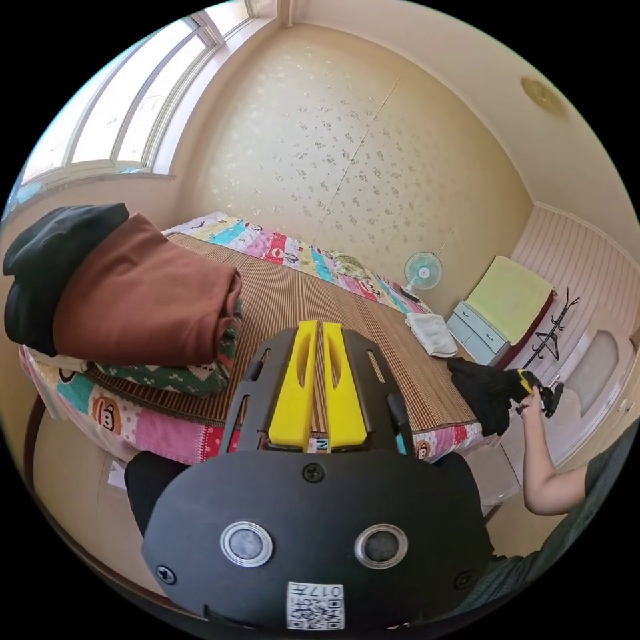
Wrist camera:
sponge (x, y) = Not visible.
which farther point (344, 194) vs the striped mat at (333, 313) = Point (344, 194).
